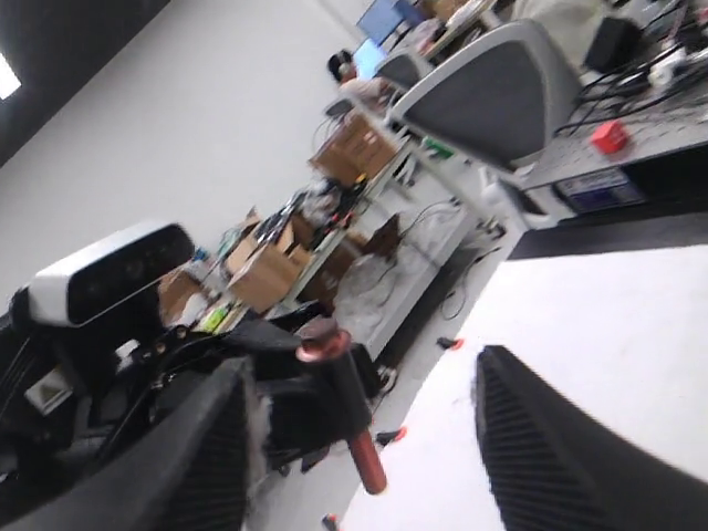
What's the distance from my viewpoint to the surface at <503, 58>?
117cm

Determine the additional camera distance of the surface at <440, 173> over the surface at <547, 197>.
176cm

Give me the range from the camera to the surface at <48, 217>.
369cm

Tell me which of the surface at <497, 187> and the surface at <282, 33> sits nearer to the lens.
the surface at <497, 187>

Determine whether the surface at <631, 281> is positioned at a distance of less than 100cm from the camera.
yes

